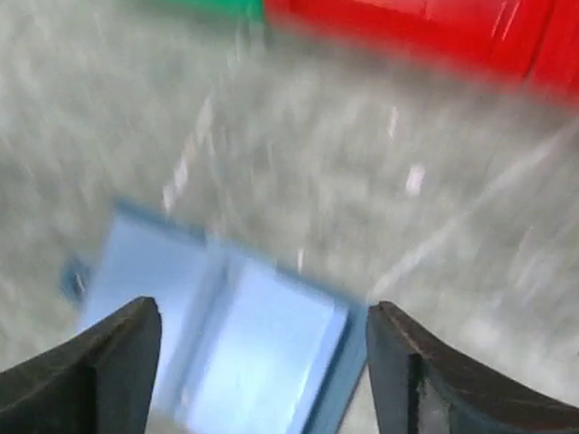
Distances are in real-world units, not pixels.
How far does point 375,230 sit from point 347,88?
0.072 metres

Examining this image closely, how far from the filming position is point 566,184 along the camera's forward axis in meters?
0.246

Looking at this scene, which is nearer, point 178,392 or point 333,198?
point 333,198

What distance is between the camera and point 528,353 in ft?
0.813

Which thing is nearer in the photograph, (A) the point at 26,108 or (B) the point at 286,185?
(B) the point at 286,185

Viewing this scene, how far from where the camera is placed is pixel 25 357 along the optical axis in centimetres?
35.2

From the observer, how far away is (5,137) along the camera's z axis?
36.7cm

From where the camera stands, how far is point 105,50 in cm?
34.0

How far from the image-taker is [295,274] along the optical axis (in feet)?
0.946

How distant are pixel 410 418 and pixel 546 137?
0.612 feet

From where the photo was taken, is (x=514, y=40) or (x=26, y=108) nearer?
(x=514, y=40)

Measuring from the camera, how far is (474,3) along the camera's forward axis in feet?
0.706

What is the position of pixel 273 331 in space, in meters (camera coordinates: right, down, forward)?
(-0.008, 0.057, 0.282)

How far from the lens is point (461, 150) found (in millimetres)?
263

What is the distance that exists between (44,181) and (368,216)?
0.205 m

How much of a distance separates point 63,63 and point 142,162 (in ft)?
0.285

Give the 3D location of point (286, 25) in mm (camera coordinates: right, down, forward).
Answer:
(-2, -98, 298)

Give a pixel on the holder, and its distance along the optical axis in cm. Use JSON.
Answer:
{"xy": [229, 342], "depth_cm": 29.1}
